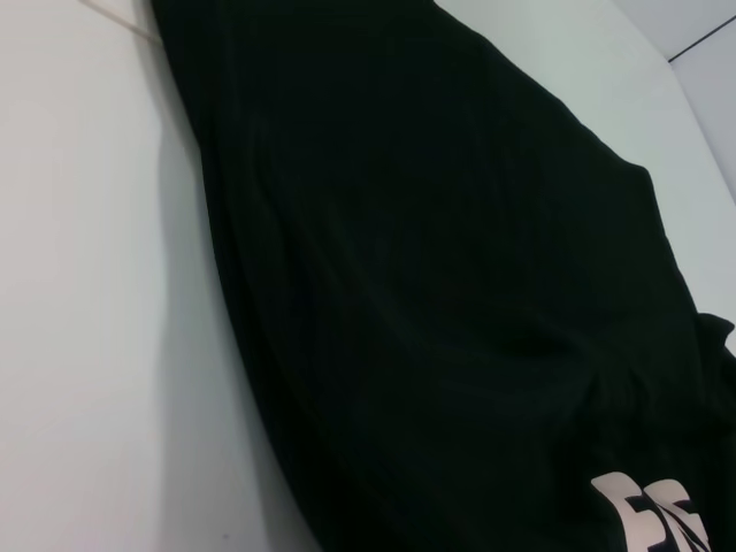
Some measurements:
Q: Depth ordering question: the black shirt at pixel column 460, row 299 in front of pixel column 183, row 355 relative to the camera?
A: No.
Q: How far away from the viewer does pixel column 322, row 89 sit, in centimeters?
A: Around 34.6 centimeters.
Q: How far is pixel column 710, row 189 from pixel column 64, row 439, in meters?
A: Around 0.874 meters.
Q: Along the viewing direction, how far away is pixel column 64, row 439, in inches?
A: Around 7.2 inches.
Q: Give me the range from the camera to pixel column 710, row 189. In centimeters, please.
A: Around 87.6 centimeters.
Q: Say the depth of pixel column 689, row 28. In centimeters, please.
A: Around 103.9 centimeters.
